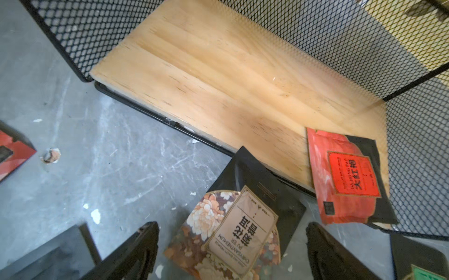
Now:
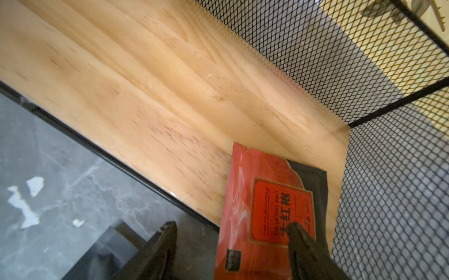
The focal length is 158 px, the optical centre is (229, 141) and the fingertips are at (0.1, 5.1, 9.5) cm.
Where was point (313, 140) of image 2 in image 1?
[359, 116]
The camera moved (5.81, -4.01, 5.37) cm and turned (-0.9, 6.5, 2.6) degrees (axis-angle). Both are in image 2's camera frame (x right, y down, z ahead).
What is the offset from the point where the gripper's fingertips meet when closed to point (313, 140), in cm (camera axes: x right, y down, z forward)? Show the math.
Same point in image 1: (359, 116)
Lens distortion: small, but non-square pixels can throw off triangulation
Estimated depth ~ 16.4 cm
Right of the camera = (x - centre x) * depth / focal length = (313 - 229) * 16.4 / 158 = 8.7 cm
Down from the camera = (y - centre y) * depth / focal length = (140 - 141) * 16.4 / 158 = -0.1 cm
From the fingertips = (right, down, depth) - fingertips = (8.7, -0.1, 16.4) - (0.1, 5.1, 9.5) = (8.6, -5.2, 6.9) cm
Would closing now pinch that exact spot? no
